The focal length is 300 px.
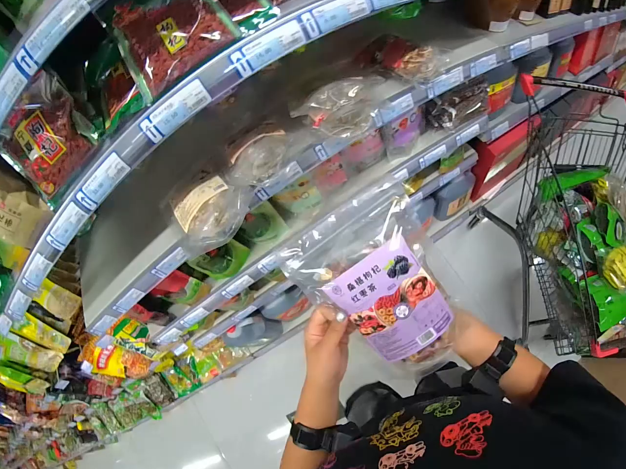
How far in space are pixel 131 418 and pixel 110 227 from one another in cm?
157.3

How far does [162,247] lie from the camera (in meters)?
0.530

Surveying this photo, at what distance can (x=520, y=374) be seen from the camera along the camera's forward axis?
1.024 ft

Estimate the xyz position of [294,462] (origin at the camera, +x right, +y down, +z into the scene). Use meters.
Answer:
(-0.034, 0.316, 0.330)

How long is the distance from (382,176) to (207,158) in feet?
1.462

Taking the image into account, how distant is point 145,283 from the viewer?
0.564 m

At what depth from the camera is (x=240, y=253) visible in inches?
29.13

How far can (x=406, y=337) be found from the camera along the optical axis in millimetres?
322

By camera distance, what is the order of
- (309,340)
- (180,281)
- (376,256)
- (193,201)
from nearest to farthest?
(376,256) < (309,340) < (193,201) < (180,281)

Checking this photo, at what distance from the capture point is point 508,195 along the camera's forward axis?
128.9cm

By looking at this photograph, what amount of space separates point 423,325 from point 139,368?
3.710 feet

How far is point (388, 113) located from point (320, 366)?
1.502 feet

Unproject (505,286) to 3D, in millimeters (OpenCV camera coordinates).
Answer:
(944, 250, 1251)

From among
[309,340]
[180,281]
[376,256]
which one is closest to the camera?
[376,256]

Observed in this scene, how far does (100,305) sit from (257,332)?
2.245 ft

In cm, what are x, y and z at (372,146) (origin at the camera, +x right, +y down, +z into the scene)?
(14.4, -22.0, 71.4)

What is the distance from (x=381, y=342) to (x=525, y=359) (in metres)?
0.223

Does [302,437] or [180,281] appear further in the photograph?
[180,281]

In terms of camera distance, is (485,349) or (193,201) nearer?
(485,349)

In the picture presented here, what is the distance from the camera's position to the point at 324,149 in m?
0.535

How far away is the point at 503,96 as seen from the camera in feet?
2.403

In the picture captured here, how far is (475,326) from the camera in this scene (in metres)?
0.359

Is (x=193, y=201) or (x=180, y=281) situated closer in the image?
(x=193, y=201)
